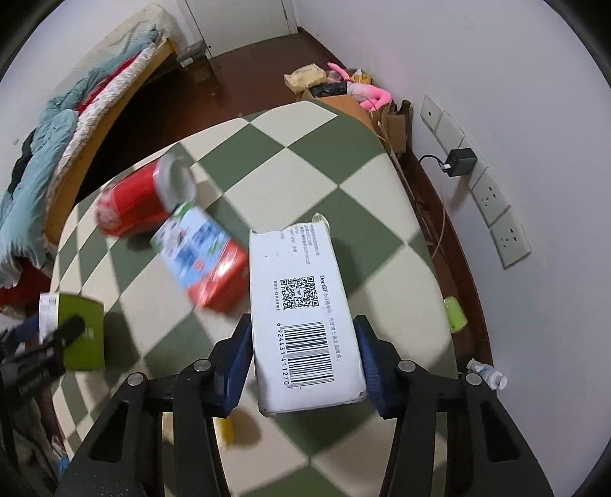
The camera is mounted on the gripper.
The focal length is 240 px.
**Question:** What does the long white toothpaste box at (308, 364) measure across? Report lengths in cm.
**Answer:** 4.4 centimetres.

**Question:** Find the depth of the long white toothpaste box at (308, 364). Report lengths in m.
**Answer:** 0.092 metres.

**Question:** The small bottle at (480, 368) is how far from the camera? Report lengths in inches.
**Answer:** 15.0 inches.

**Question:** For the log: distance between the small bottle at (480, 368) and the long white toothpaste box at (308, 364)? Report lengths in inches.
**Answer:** 20.9 inches.

